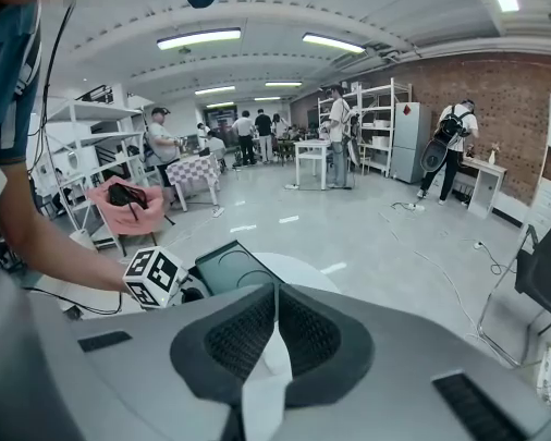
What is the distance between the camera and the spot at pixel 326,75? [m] Its depth is about 4.522 metres.
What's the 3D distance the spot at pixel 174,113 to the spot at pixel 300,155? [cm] roughly 591.2 centimetres
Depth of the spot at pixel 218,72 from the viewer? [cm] The camera is 376.0 centimetres from the spot at pixel 218,72.
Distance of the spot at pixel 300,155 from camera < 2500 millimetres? no
